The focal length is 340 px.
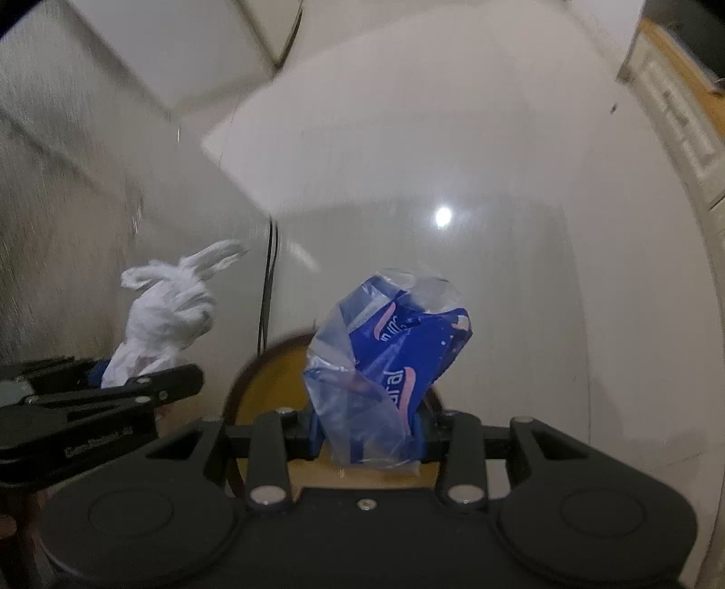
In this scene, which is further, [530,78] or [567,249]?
[530,78]

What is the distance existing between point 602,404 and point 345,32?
1270 mm

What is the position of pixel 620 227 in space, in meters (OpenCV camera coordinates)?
(0.512, -0.179, 0.540)

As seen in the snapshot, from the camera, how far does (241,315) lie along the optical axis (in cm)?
53.2

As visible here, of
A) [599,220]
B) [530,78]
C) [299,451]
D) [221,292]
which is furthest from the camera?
[530,78]

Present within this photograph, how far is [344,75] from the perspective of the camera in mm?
775

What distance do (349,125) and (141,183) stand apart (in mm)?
566

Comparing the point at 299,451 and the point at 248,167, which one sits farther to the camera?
the point at 248,167

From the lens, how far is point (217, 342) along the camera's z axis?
0.46 m

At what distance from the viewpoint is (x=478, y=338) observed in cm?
55.6

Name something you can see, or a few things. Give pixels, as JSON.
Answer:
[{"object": "wall", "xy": [68, 226]}]

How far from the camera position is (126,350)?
17.6 centimetres

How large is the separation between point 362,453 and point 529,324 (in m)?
0.52

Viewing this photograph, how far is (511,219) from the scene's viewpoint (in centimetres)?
59.1

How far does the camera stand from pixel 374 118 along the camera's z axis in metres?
0.71

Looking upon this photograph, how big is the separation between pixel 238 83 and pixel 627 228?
114.3cm

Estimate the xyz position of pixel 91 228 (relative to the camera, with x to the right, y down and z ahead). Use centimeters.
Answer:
(-26.7, -8.3, 23.3)

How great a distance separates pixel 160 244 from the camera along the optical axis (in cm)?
33.4
